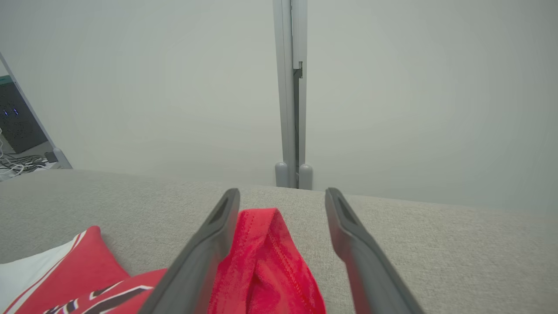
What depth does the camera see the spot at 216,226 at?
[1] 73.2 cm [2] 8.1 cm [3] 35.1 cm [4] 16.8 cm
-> 2
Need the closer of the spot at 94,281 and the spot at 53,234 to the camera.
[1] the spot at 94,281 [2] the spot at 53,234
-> 1
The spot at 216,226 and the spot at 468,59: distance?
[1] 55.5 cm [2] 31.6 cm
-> 1
